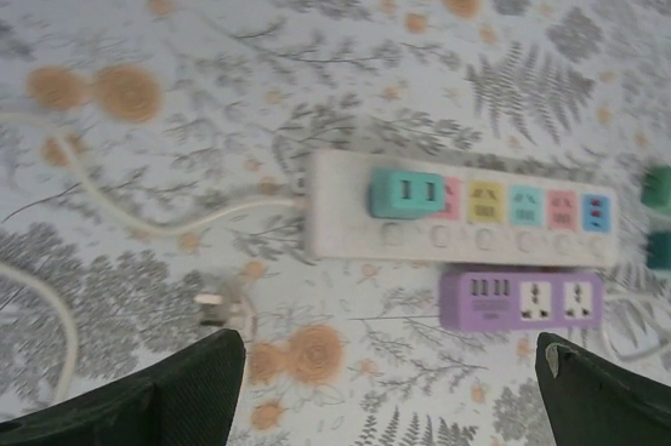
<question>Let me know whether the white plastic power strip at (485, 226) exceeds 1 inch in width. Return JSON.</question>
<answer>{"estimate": true}</answer>
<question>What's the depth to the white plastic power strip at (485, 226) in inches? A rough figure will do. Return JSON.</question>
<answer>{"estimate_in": 15}</answer>
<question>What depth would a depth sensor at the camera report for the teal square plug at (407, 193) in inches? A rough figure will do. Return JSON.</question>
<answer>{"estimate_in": 12}</answer>
